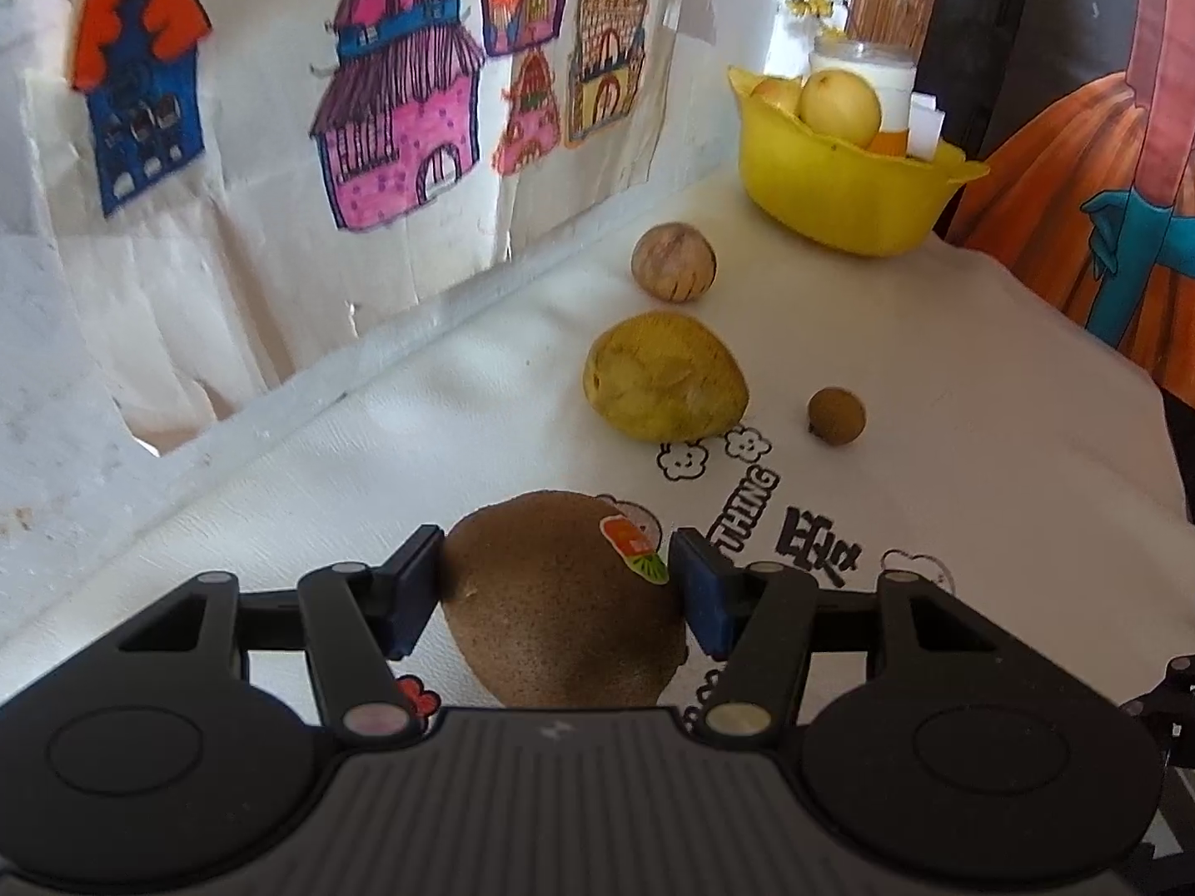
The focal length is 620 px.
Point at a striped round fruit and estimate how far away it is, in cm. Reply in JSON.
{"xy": [673, 264], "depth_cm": 33.4}
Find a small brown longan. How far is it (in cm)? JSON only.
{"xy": [835, 415], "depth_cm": 27.0}
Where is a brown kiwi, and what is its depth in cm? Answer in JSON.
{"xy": [565, 605], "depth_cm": 11.8}
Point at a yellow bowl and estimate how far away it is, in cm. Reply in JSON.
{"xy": [843, 193], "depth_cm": 37.7}
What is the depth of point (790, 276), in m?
0.395
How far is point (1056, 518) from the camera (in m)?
0.252
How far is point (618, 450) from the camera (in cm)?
26.1
